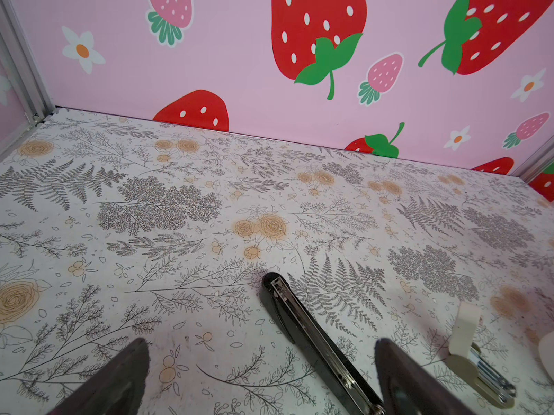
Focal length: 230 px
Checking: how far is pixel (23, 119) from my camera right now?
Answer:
roughly 40.1 cm
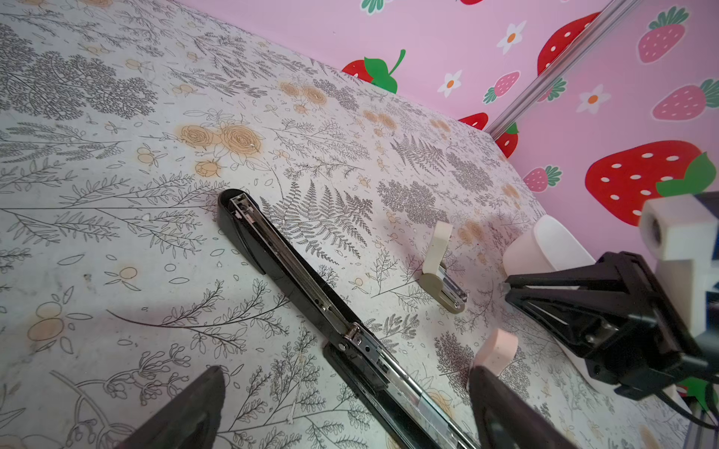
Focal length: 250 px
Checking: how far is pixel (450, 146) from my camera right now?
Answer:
roughly 56.0 cm
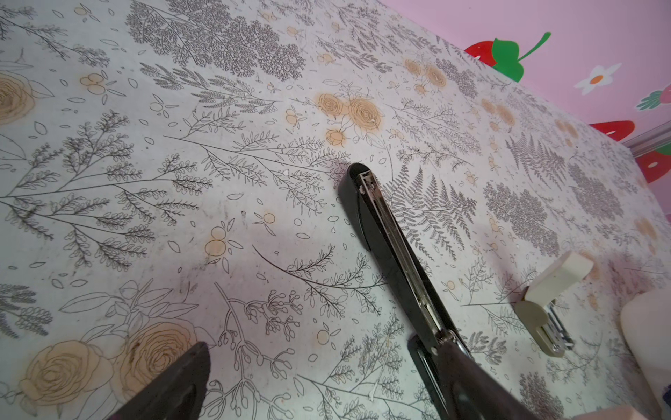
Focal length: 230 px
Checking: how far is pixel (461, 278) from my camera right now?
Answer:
roughly 23.0 cm
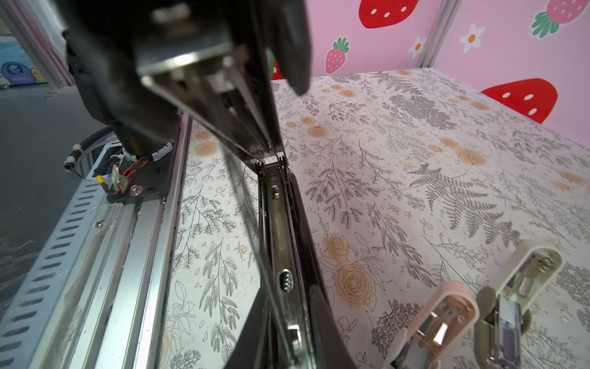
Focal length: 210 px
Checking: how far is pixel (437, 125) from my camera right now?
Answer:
roughly 42.8 cm
